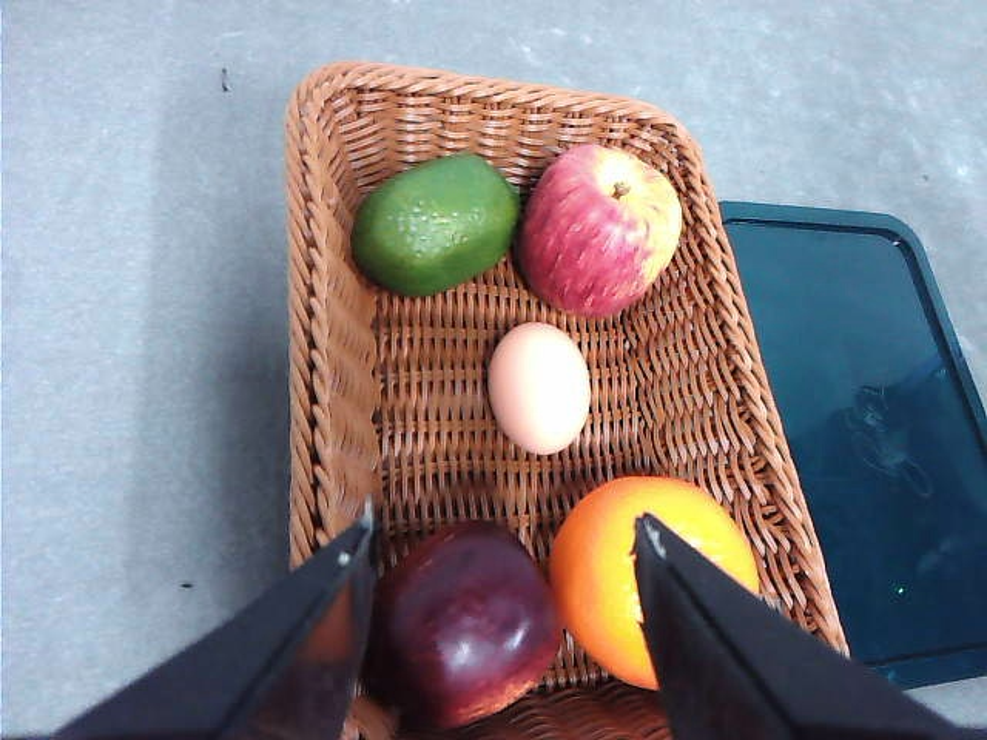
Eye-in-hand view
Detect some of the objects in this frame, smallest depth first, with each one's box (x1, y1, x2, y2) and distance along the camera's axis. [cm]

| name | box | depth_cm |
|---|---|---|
| red apple | [367, 521, 561, 728] | 22.2 |
| orange fruit | [549, 476, 759, 689] | 25.3 |
| green avocado | [352, 154, 520, 296] | 29.0 |
| egg | [487, 322, 591, 455] | 29.0 |
| red apple | [518, 145, 682, 316] | 29.5 |
| brown wicker basket | [287, 63, 845, 738] | 30.7 |
| dark teal tray | [722, 202, 987, 686] | 39.8 |

